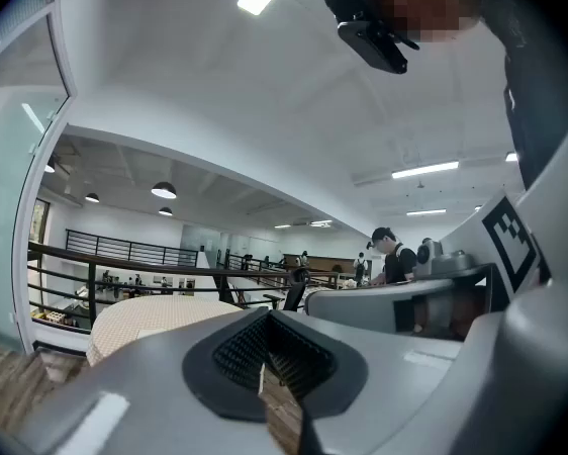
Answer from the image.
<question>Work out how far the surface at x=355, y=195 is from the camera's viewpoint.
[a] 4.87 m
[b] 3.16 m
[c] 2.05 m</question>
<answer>[a]</answer>
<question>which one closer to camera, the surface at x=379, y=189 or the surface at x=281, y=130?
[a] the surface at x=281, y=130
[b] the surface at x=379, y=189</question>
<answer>[a]</answer>
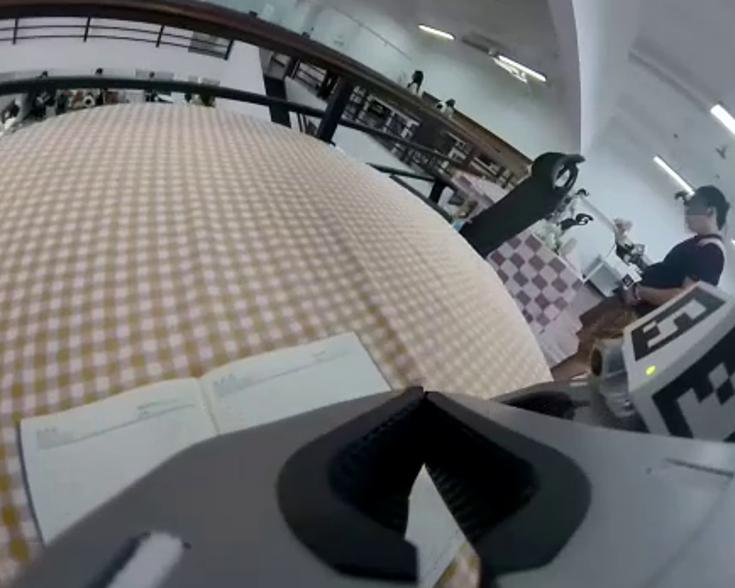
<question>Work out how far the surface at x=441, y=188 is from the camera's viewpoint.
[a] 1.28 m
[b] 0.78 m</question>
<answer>[a]</answer>
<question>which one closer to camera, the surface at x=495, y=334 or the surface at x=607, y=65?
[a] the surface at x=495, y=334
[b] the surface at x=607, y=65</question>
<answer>[a]</answer>
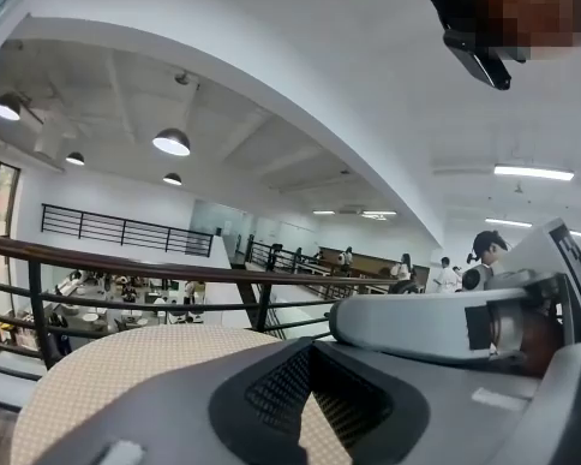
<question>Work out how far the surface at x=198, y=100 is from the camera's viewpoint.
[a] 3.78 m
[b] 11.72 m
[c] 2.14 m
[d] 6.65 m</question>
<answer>[a]</answer>
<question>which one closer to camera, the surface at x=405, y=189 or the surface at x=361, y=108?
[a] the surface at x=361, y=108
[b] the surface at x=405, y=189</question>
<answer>[a]</answer>
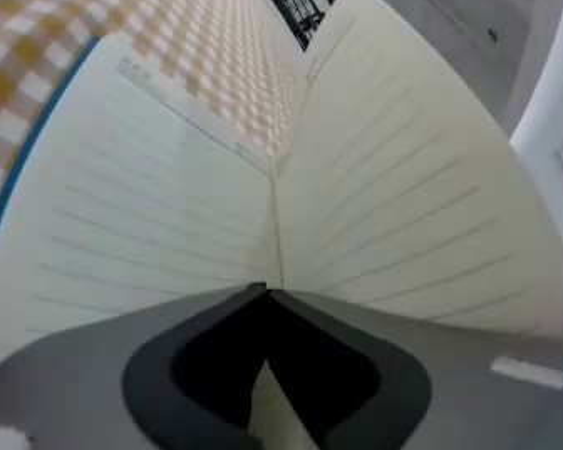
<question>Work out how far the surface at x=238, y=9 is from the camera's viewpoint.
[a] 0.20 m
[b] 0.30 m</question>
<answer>[b]</answer>
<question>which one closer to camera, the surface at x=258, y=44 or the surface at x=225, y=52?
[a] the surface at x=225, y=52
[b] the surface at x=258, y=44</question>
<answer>[a]</answer>
